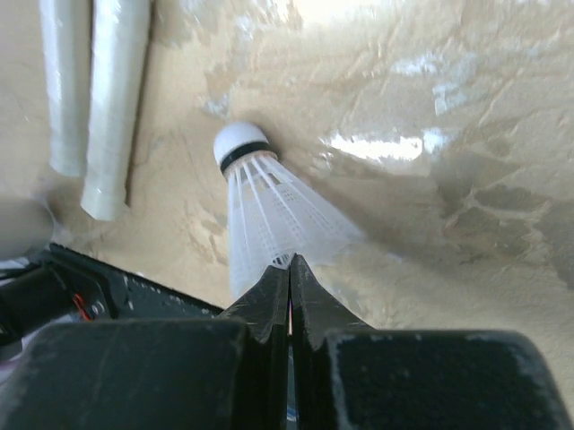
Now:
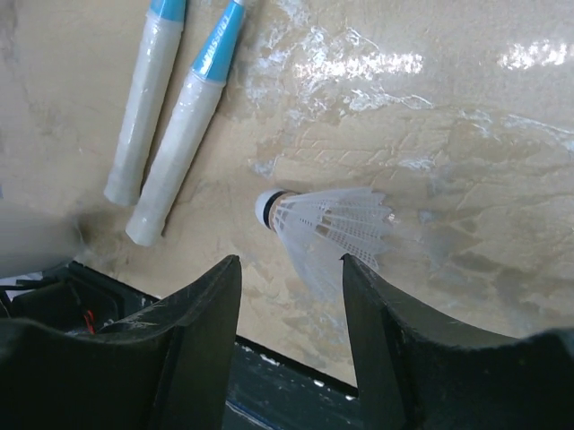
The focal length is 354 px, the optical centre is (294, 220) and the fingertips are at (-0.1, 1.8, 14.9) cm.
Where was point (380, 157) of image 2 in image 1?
[364, 63]
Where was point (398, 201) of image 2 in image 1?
[394, 124]
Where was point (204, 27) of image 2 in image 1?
out of view
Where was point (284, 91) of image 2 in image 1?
out of view
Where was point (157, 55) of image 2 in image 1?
out of view
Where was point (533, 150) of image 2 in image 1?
out of view
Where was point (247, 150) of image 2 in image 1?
[195, 85]
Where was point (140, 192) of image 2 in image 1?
[86, 157]
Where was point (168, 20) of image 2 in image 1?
out of view
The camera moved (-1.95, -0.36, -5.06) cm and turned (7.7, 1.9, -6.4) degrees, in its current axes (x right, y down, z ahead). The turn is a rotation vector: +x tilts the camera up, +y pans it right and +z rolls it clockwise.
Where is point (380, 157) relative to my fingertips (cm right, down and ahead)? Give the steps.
Same point in image 1: (364, 63)
Lens distortion: small
Without the rotation = (364, 63) rotated by (-7.7, -1.9, 6.4) degrees = (362, 125)
Parallax in y = 125 - 157 = -32 px
Pixels from centre = 125 - 220 = -95 px
Depth = (focal length * move down - pixels from centre * move ahead) / parallax = (354 * (-0.36) - (-95) * (-5.06)) / (-32) = (-127.44 - 480.7) / (-32) = -608.14 / (-32) = 19.0 cm
Right of the camera = (x - centre x) * depth / focal length = (380 - 294) * 19.0 / 354 = 4.6 cm
Down from the camera = (y - centre y) * depth / focal length = (157 - 220) * 19.0 / 354 = -3.4 cm
From the fingertips = (right, down, depth) - fingertips = (4.6, -3.4, 19.0) - (-0.1, 1.8, 14.9) = (4.7, -5.2, 4.1) cm
If I closed now, would that point be between the fingertips? no
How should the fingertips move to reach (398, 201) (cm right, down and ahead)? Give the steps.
Same point in image 1: (394, 124)
Lens distortion: small
Without the rotation = (394, 124) rotated by (-7.7, -1.9, 6.4) degrees = (386, 185)
Parallax in y = 185 - 201 = -16 px
Pixels from centre = 185 - 220 = -35 px
Depth = (focal length * move down - pixels from centre * move ahead) / parallax = (354 * (-0.36) - (-35) * (-5.06)) / (-16) = (-127.44 - 177.1) / (-16) = -304.54 / (-16) = 19.0 cm
Right of the camera = (x - centre x) * depth / focal length = (398 - 294) * 19.0 / 354 = 5.6 cm
Down from the camera = (y - centre y) * depth / focal length = (201 - 220) * 19.0 / 354 = -1.0 cm
From the fingertips = (right, down, depth) - fingertips = (5.6, -1.0, 19.0) - (-0.1, 1.8, 14.9) = (5.7, -2.8, 4.1) cm
If I closed now, would that point be between the fingertips? no
